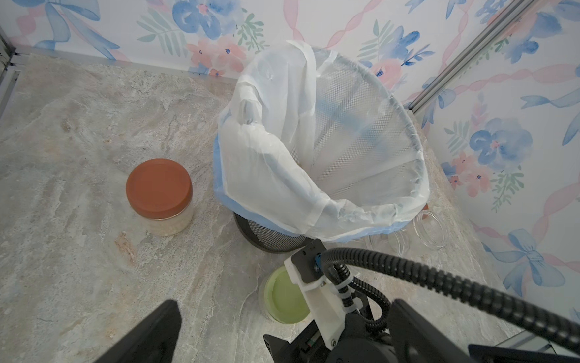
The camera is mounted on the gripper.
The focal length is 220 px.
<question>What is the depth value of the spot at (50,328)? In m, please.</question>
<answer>0.287</answer>
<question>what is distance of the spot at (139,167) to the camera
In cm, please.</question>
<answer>30.5</answer>
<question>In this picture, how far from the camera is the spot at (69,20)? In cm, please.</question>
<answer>44.7</answer>
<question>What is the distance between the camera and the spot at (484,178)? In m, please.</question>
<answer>0.709</answer>
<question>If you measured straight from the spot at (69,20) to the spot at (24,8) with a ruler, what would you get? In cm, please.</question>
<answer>6.4</answer>
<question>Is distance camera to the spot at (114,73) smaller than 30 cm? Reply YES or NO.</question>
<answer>NO</answer>
